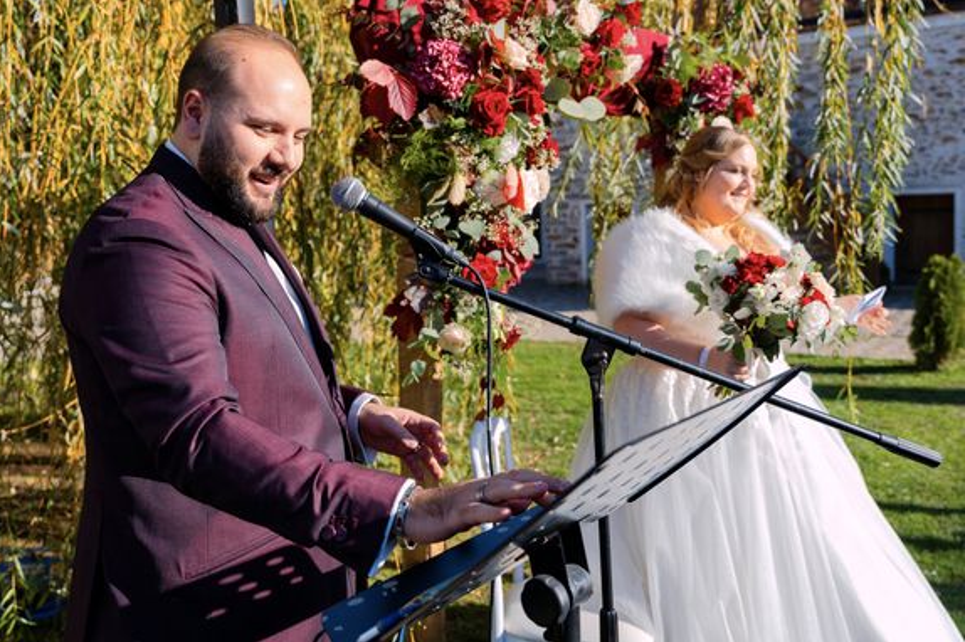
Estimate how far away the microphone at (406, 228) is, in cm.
180.6
